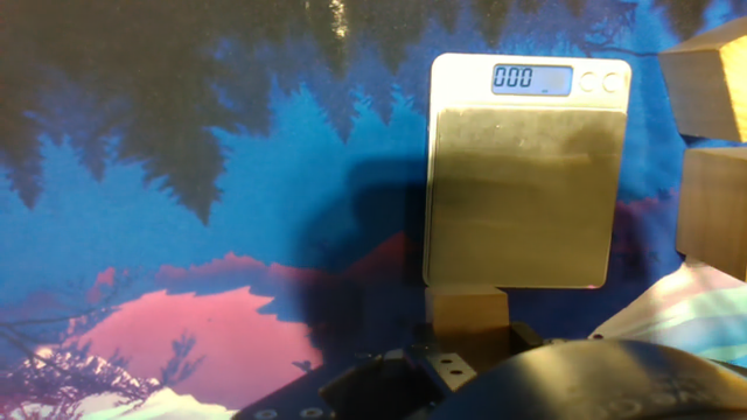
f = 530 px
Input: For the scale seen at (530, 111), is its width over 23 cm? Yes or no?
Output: No
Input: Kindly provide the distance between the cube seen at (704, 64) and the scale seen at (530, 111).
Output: 8 cm
